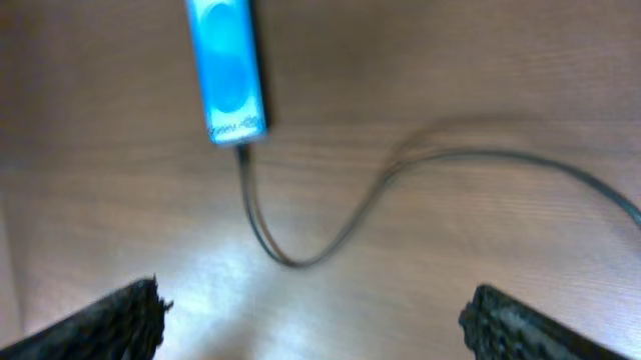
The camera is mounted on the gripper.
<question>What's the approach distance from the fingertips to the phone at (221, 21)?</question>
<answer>About 26.8 cm.</answer>
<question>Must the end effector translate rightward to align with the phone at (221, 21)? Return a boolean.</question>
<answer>False</answer>
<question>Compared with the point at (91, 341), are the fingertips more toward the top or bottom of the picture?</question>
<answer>Top.</answer>
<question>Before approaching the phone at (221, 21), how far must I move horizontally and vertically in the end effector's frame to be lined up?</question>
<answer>9.3 cm left, 8.0 cm up.</answer>
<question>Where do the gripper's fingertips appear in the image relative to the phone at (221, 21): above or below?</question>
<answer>Below.</answer>
